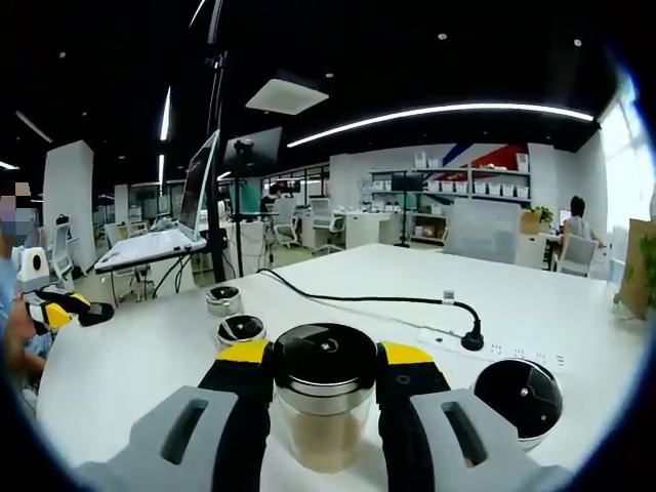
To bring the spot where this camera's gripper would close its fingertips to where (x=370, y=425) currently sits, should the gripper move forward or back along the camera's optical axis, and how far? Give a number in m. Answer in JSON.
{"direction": "forward", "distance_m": 0.020}

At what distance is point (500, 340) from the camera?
232 mm

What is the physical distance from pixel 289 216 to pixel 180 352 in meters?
2.490

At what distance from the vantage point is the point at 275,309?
0.399 m

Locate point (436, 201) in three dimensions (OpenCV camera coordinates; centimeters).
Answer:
(250.4, -99.5, 439.4)

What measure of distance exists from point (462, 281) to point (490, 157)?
4.672 meters

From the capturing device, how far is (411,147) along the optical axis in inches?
177.35

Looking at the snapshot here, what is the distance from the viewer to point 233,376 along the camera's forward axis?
0.221 ft

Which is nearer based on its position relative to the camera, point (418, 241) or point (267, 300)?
point (267, 300)

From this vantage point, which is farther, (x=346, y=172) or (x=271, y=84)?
(x=346, y=172)

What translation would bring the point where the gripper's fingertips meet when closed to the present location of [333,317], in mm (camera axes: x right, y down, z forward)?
(2, 72, 240)

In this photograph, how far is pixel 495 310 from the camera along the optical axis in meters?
0.325

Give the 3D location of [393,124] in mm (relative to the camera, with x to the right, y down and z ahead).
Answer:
(1496, -2690, 4115)

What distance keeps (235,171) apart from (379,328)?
67.39 inches

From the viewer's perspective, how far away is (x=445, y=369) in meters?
0.210

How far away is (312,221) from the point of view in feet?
12.385

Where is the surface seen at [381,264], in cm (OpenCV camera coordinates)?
(17.9, 6.3, 67.4)

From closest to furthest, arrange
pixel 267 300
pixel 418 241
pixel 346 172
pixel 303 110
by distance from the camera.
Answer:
1. pixel 267 300
2. pixel 303 110
3. pixel 418 241
4. pixel 346 172

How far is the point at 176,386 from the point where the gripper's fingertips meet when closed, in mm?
225

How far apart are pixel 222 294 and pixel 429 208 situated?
5.021m

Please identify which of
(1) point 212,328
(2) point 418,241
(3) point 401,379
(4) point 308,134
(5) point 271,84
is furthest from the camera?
(2) point 418,241

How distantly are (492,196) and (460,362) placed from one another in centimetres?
463.5

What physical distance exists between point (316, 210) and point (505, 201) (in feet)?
12.588

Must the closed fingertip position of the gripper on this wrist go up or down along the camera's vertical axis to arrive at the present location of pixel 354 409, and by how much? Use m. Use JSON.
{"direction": "down", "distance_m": 0.025}

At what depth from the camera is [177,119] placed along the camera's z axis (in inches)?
104.53

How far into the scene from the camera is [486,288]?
430 millimetres
